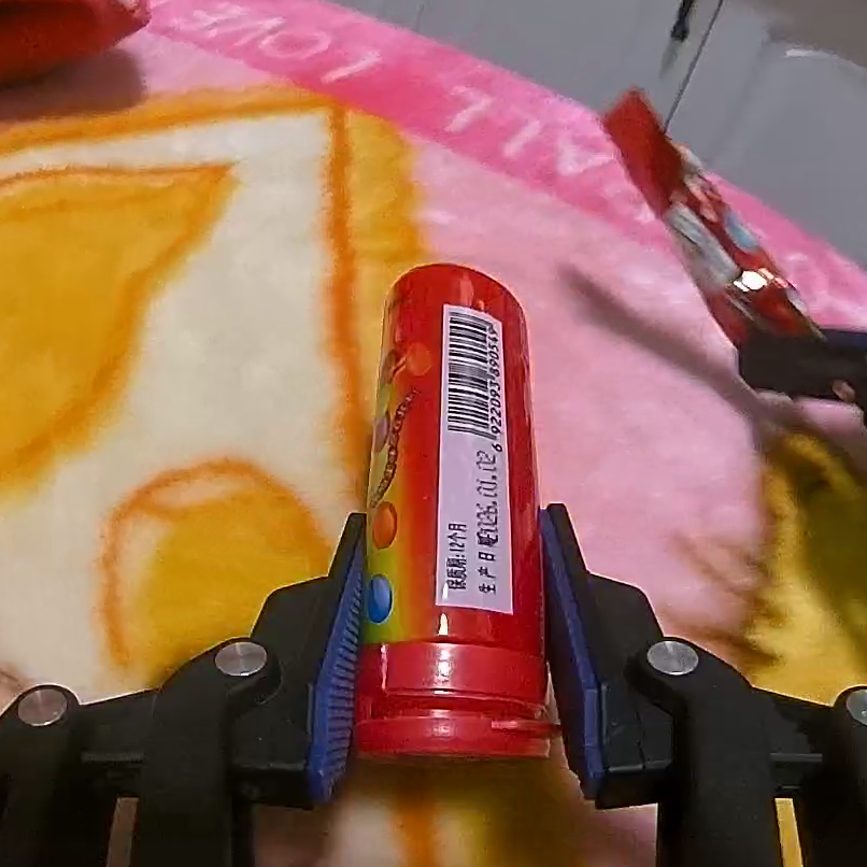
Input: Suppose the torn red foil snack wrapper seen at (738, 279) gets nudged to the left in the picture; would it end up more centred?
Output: yes
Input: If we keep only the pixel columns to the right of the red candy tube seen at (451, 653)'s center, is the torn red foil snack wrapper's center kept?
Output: yes
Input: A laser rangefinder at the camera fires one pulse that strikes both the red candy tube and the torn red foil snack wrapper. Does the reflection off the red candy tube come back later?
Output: no
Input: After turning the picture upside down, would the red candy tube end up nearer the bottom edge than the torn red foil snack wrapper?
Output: no
